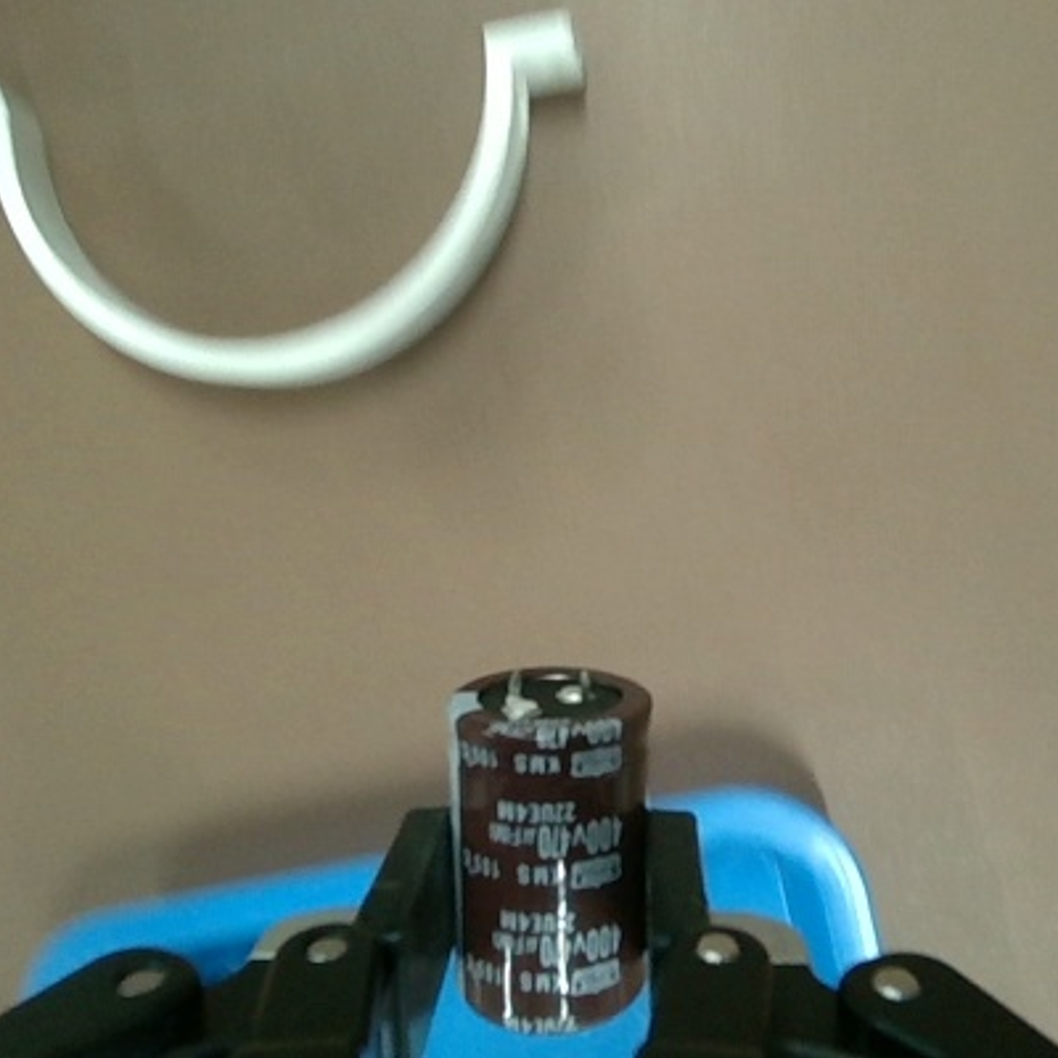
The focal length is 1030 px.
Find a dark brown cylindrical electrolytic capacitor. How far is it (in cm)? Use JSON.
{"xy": [546, 839], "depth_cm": 13.6}
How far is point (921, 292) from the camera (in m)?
0.311
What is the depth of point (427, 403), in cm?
32.3
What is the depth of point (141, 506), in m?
0.332
